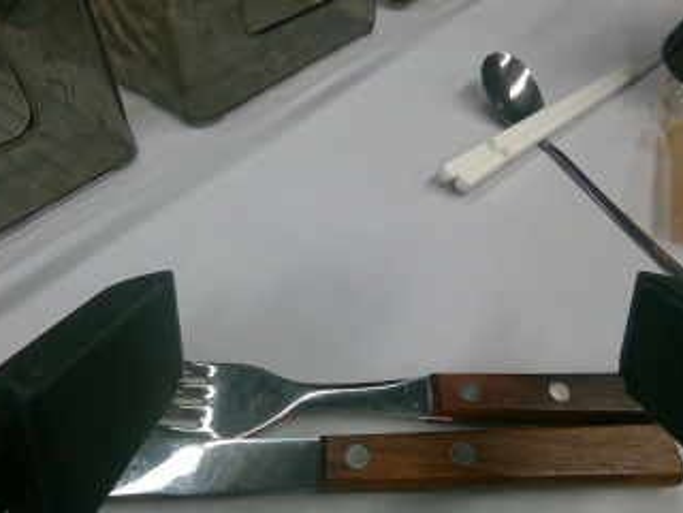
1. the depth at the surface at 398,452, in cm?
Somewhere near 11.9 centimeters.
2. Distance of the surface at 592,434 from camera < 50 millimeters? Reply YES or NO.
NO
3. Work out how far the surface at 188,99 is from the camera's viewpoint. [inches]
Around 8.2 inches.
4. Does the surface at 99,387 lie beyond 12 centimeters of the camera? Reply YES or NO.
NO
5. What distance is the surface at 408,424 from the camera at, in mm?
It's 134 millimeters away.
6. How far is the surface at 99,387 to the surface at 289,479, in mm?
approx 67 millimeters
